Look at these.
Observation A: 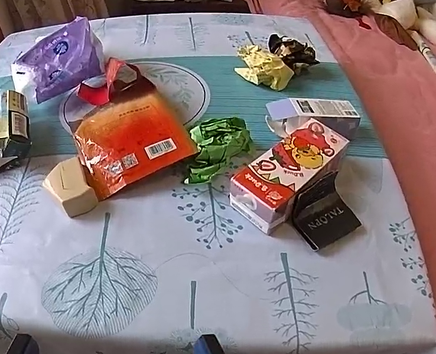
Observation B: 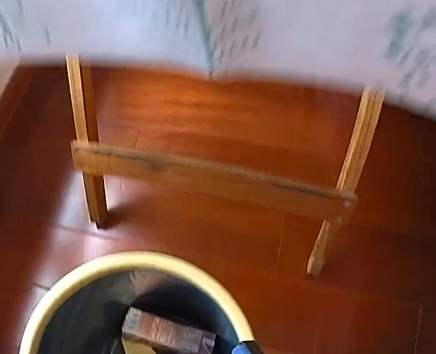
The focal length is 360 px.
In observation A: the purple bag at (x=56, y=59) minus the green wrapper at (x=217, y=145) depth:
9.8 centimetres
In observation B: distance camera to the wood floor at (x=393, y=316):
53.4 centimetres
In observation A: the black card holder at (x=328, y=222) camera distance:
33.7 centimetres
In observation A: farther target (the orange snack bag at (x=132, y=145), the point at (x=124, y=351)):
the orange snack bag at (x=132, y=145)
